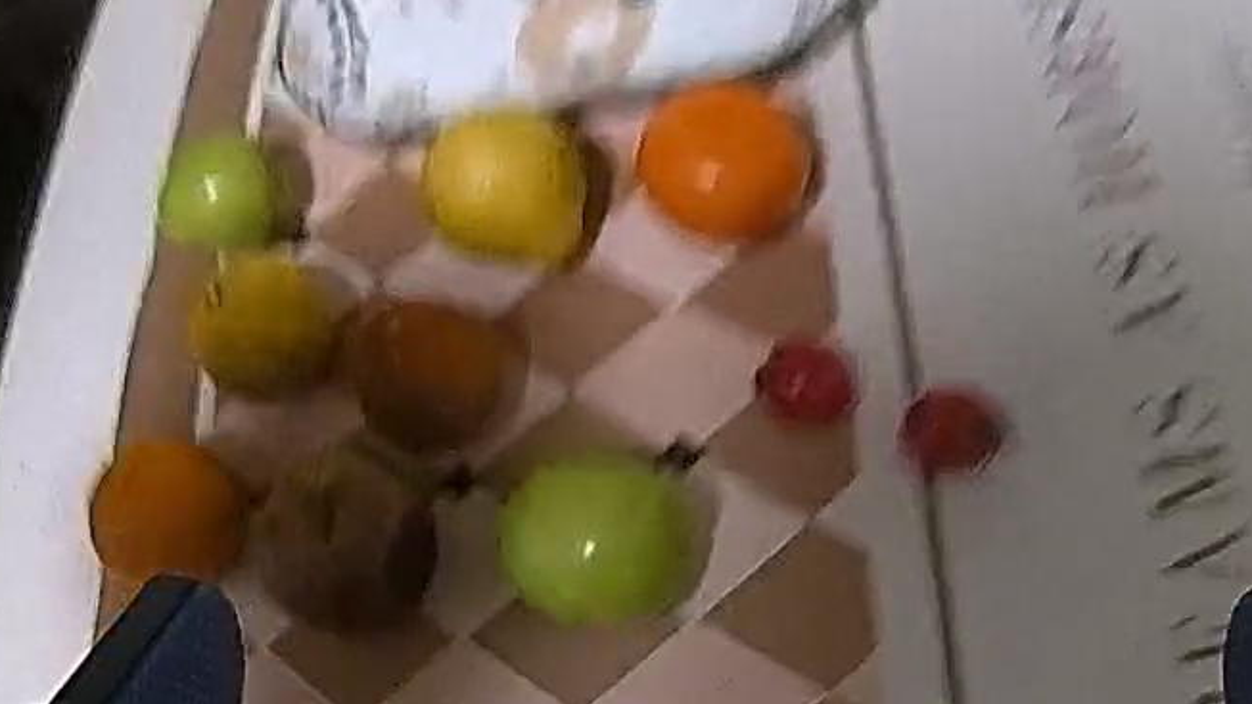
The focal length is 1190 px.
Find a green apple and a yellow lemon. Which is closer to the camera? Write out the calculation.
Green apple: pixel (597, 530), depth: about 36.2 cm
Yellow lemon: pixel (501, 183), depth: about 42.9 cm
Compare the depths: 36.2 < 42.9
Closer to the camera: green apple
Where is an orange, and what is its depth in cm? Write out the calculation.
Position in the image: (723, 158)
Opposite edges: (635, 163), (811, 163)
Size in the image = 811 - 635 = 176 px
True size: about 6.5 cm
Distance from the camera = focal length * true size / size in the image = 1190 * 6.5 / 176 = 43.9 cm
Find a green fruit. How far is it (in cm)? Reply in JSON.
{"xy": [223, 200], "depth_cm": 46.0}
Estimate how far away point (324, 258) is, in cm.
48.3
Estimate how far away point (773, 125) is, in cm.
43.0
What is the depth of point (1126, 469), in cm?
37.4
